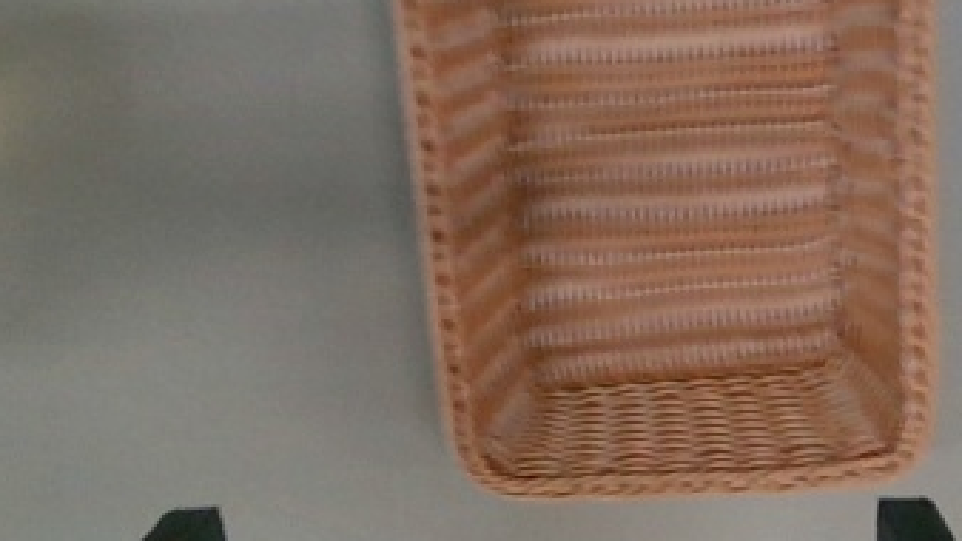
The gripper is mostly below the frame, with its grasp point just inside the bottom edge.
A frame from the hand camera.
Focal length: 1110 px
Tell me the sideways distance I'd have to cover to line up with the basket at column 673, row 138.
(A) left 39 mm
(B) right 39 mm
B
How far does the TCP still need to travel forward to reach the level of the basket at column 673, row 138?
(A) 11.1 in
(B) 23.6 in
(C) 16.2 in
C
